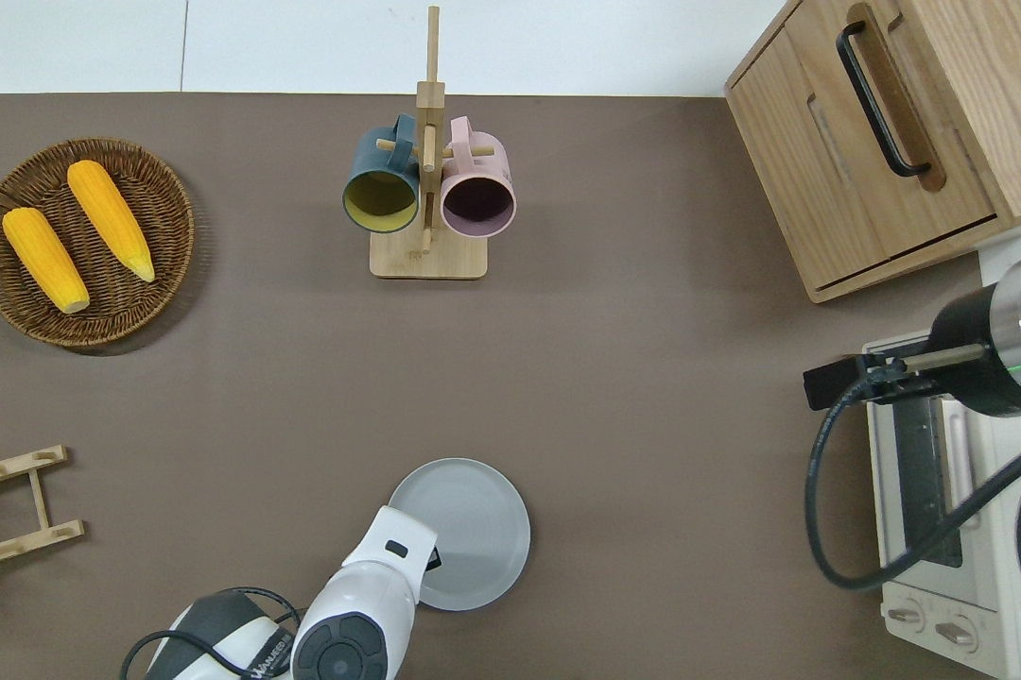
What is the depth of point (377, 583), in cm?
55.0
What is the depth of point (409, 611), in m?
0.590
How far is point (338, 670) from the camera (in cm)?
47.3
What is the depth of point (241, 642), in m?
0.522
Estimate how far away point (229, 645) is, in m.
0.516
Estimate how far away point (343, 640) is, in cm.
47.7
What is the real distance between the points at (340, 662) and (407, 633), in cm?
7.5
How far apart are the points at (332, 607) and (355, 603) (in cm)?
1.8
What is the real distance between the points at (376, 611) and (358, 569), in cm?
9.7
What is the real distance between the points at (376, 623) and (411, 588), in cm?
12.6
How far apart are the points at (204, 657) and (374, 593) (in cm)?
13.7
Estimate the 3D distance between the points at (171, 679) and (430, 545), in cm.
24.2
